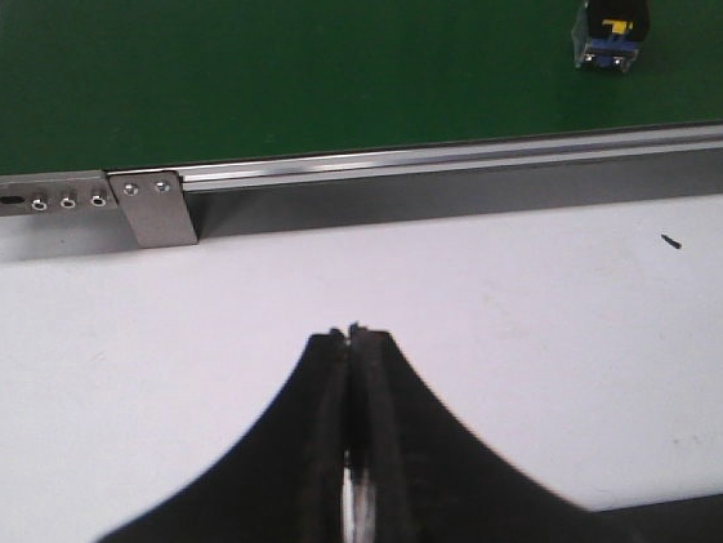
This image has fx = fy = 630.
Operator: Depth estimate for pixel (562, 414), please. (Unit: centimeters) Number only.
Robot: 33.5
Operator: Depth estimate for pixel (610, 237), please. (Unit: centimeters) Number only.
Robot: 39.1
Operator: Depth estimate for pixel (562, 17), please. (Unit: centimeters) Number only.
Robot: 38.1
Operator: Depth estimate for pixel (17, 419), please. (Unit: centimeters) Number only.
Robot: 31.8
